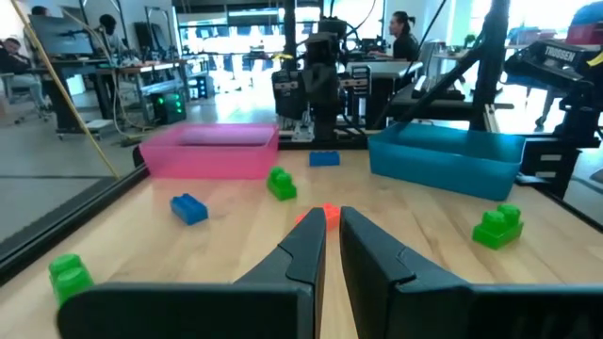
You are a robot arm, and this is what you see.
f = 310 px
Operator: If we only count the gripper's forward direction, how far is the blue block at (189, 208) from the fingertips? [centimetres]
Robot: 30.5 centimetres or so.
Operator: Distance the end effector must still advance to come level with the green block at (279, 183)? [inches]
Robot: About 14.6 inches along the axis.
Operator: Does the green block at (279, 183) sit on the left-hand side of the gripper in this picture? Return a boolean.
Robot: true
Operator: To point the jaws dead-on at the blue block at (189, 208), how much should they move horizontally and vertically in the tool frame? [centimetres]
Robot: You'd move 17.9 centimetres left and 14.7 centimetres down.
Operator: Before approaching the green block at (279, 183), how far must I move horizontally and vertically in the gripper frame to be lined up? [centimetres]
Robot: Shift 5.2 centimetres left and 13.3 centimetres down.
